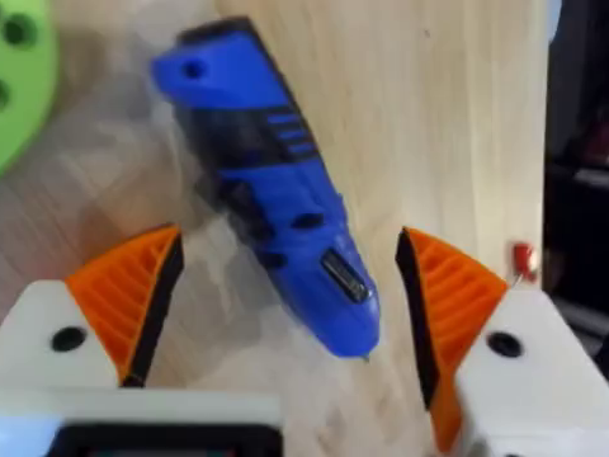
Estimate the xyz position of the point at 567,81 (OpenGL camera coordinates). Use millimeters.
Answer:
(1619, 907, -2967)

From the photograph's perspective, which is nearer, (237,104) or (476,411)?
(476,411)

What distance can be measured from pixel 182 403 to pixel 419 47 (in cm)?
25.9

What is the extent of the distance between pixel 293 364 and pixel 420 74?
205mm

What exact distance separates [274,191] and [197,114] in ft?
0.14

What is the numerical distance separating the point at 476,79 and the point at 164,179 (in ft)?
0.88

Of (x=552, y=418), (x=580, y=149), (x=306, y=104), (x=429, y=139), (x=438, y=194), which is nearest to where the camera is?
(x=552, y=418)

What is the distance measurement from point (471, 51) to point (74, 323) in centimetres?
31.7

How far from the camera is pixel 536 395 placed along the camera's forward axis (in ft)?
0.35

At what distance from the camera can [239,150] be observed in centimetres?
17.6

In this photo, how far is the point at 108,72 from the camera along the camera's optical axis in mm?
165

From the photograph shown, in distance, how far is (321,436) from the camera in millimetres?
339

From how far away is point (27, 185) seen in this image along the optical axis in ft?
0.51

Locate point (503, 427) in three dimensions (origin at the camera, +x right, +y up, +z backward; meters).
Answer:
(0.041, -0.042, -0.101)

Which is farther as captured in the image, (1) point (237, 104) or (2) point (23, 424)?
(1) point (237, 104)

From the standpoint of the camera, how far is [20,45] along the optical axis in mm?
129

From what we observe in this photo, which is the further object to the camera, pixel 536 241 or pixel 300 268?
pixel 536 241

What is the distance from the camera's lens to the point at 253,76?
0.544 ft

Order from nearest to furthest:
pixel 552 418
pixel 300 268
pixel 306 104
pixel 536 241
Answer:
1. pixel 552 418
2. pixel 300 268
3. pixel 306 104
4. pixel 536 241

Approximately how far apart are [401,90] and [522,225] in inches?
11.49

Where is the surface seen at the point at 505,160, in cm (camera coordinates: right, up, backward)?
(18.5, 6.3, -44.1)

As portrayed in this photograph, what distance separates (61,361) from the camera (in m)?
0.14

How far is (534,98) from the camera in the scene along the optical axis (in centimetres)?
44.8
